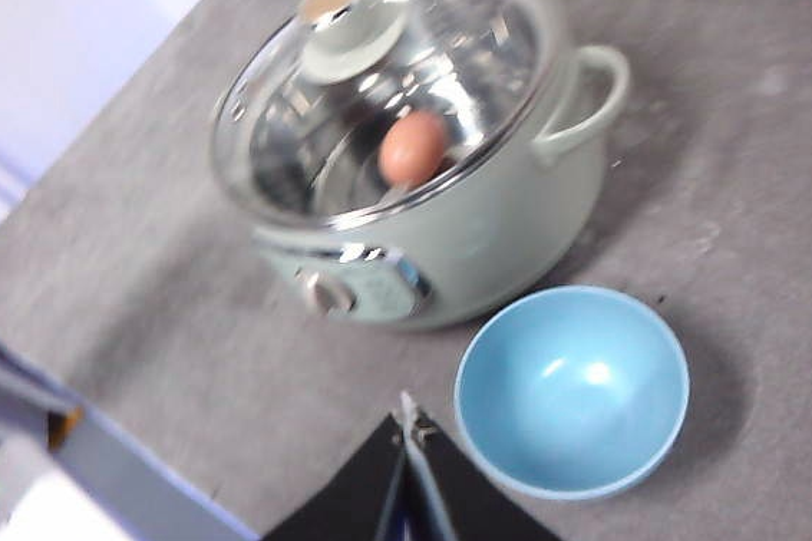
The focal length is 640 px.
Which one is less deep in the scene, the plate or the egg? Reply in plain English.
The plate is closest.
What would you say the width of the egg is? Answer in cm. Reply in plain English.
I'd say 4.4 centimeters.
